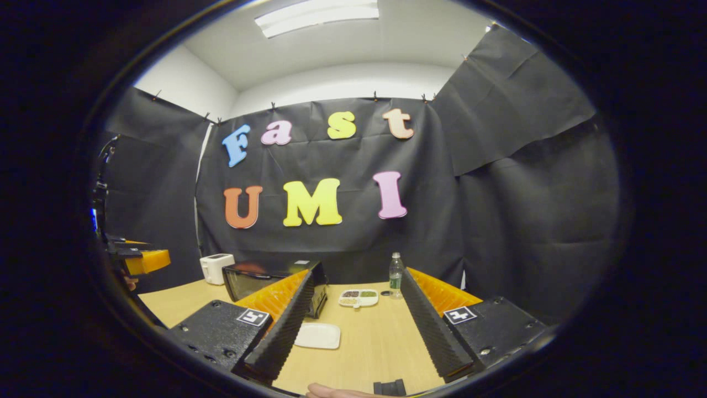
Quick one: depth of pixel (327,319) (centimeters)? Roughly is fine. 48 centimeters
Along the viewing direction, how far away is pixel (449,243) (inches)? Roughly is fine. 36 inches
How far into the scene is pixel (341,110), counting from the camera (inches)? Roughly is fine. 46 inches
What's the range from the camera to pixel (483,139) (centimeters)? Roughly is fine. 68 centimeters
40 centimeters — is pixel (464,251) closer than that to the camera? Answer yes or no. no
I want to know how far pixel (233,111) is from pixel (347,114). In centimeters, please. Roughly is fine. 160 centimeters
